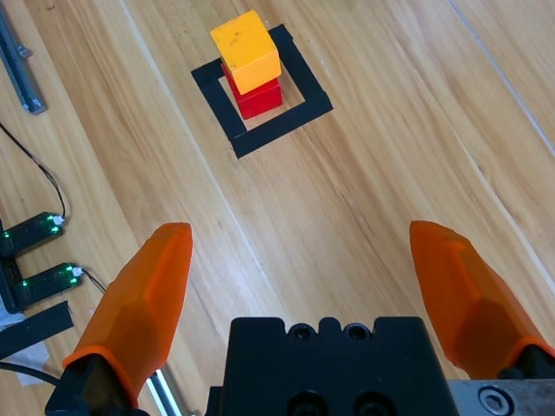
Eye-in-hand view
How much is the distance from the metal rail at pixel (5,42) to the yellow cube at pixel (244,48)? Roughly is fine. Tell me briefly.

About 26 cm, straight-line.

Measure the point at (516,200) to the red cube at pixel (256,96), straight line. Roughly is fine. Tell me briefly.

Roughly 25 cm.

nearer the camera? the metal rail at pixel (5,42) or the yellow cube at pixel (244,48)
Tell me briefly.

The yellow cube is nearer the lens.

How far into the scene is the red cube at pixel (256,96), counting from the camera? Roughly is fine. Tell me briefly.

Looks like 33 cm.

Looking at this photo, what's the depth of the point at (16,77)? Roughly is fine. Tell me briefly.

The point at (16,77) sits about 37 cm away.

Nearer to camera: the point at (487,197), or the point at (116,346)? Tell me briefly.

The point at (116,346) is closest.

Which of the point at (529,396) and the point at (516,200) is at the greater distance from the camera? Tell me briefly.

I'd go with the point at (516,200).

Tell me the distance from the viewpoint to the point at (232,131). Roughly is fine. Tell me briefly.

About 36 cm.

